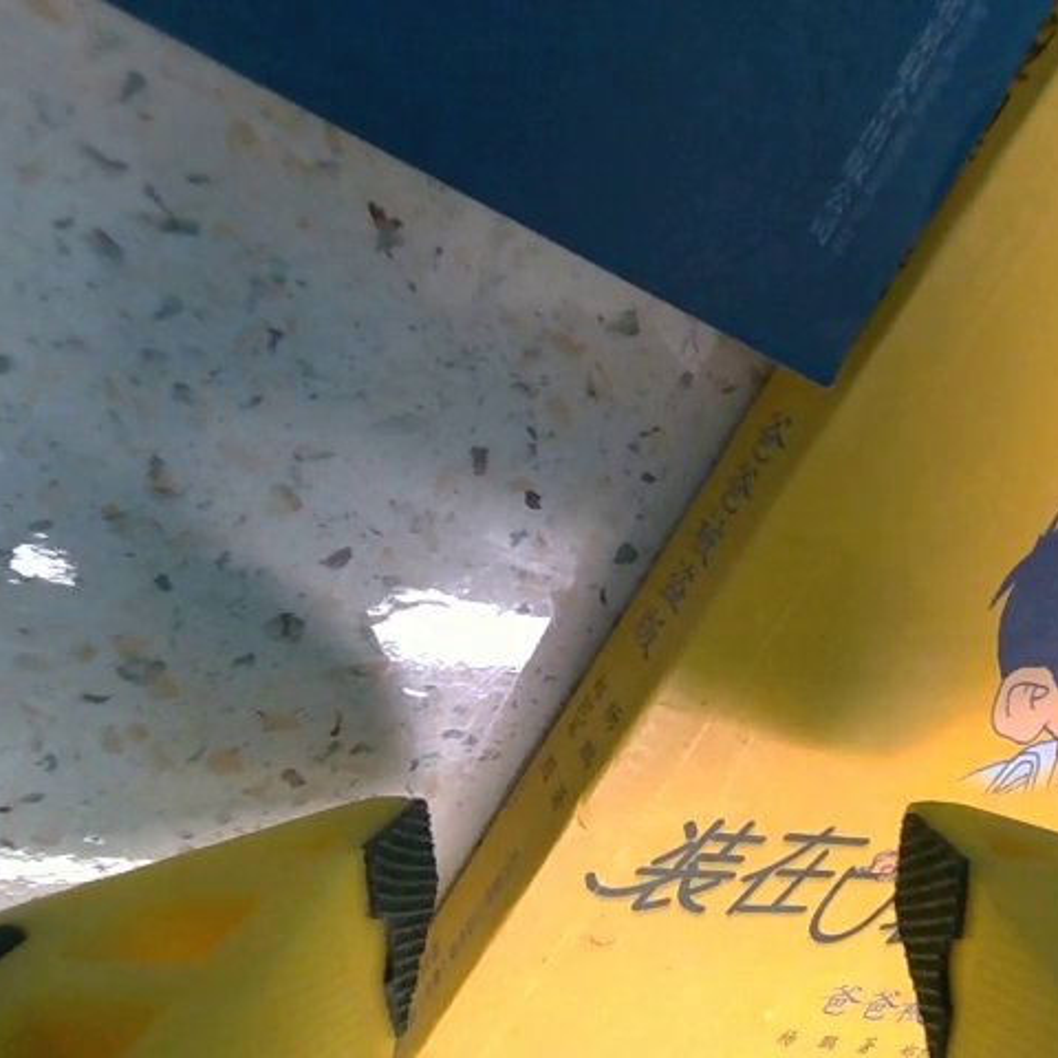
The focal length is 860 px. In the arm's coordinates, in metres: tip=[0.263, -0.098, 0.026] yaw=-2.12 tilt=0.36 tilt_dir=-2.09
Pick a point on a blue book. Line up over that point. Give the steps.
Blue book: pixel (602, 131)
Where the gripper would land: (643, 810)
Offset right in the picture: about -0.001 m
Offset up in the picture: about 0.070 m
Picture right, in the arm's axes = (cos(yaw), sin(yaw)) = (cos(-2.12), sin(-2.12)) = (-0.522, -0.853)
Picture up, in the arm's axes = (-sin(yaw), cos(yaw)) = (0.853, -0.522)
Move = offset right * picture right + offset up * picture up = -0.001 * (-0.522, -0.853) + 0.070 * (0.853, -0.522) = (0.060, -0.036) m
Target = tip + move = (0.263, -0.098) + (0.060, -0.036) = (0.323, -0.134) m
Length of the move = sqrt(0.060^2 + (-0.036)^2) = 0.070 m
Lined up before the move (within 0.02 m)? 0.070 >= 0.02, so no
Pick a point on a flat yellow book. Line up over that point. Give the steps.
Flat yellow book: pixel (869, 662)
Where the gripper would land: (643, 810)
Offset right in the picture: about 0.027 m
Offset up in the picture: about 0.015 m
Picture right, in the arm's axes = (cos(yaw), sin(yaw)) = (cos(-2.12), sin(-2.12)) = (-0.522, -0.853)
Picture up, in the arm's axes = (-sin(yaw), cos(yaw)) = (0.853, -0.522)
Move = offset right * picture right + offset up * picture up = 0.027 * (-0.522, -0.853) + 0.015 * (0.853, -0.522) = (-0.001, -0.031) m
Target = tip + move = (0.263, -0.098) + (-0.001, -0.031) = (0.262, -0.129) m
Length of the move = sqrt((-0.001)^2 + (-0.031)^2) = 0.031 m
Lined up before the move (within 0.02 m)? 0.031 >= 0.02, so no
